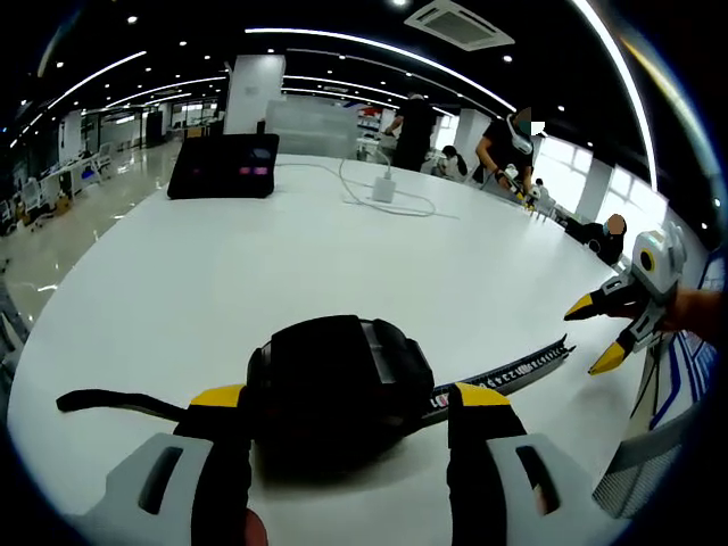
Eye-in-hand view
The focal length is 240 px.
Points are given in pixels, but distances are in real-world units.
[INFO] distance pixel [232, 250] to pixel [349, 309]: 162 millimeters
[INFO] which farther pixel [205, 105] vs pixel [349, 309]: Pixel [205, 105]
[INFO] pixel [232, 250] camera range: 264 millimeters
